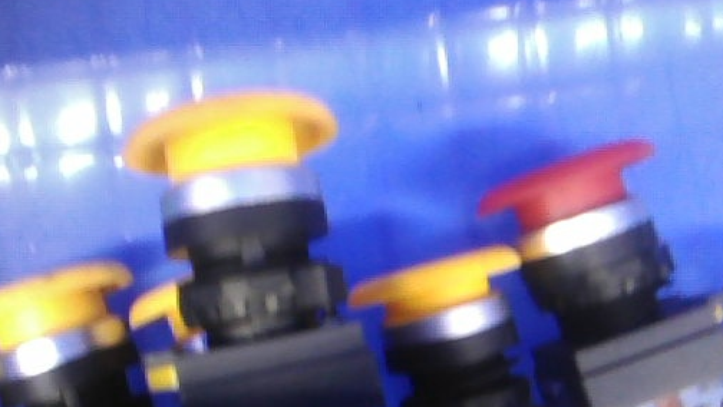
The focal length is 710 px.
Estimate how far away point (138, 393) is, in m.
0.146
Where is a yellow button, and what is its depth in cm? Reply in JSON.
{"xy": [413, 293], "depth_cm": 14.4}
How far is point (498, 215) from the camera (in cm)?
17.2
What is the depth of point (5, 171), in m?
0.172
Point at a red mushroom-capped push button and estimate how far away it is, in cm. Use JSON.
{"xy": [581, 184], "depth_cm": 14.6}
